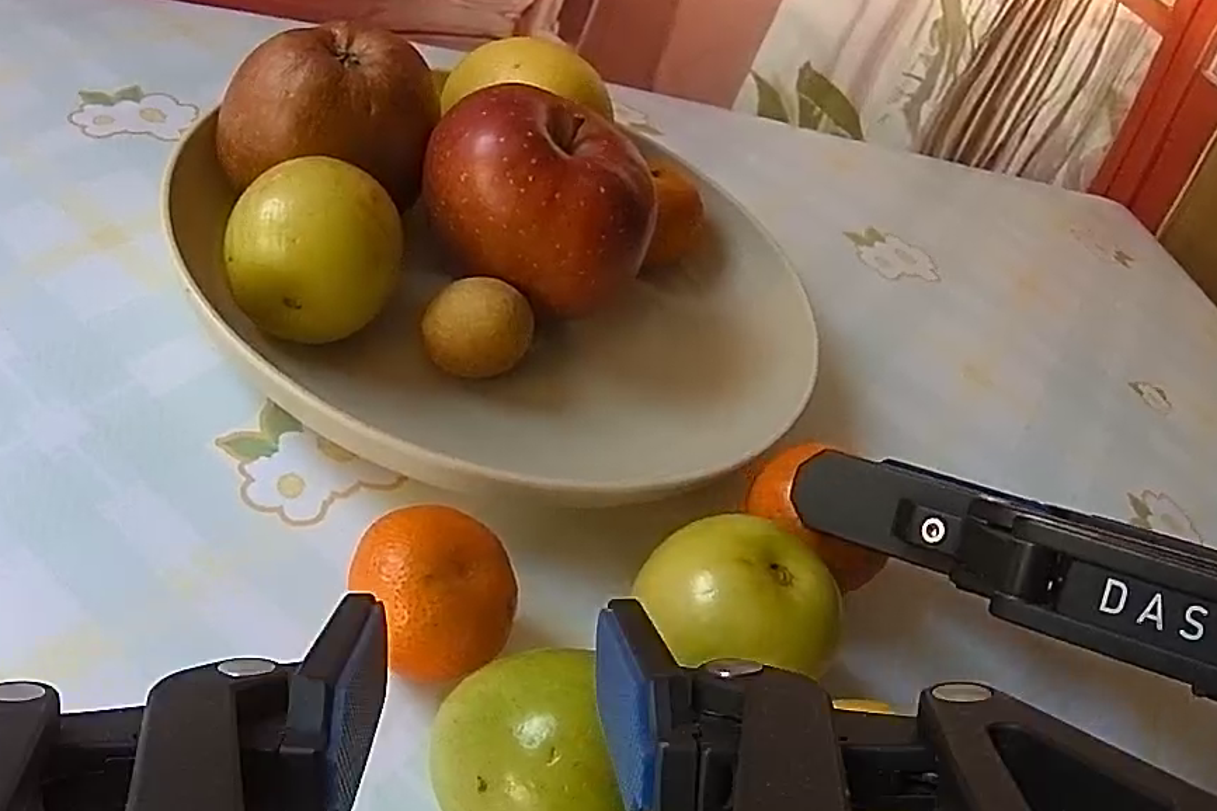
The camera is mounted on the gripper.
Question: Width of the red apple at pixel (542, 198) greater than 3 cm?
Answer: Yes.

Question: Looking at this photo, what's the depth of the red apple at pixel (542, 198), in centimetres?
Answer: 26.5 cm.

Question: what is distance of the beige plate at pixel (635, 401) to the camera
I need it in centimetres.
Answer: 29.4 cm.

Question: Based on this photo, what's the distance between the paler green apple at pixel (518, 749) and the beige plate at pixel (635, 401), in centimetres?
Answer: 14.2 cm.

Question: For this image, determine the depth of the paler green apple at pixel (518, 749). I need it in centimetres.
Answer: 16.8 cm.

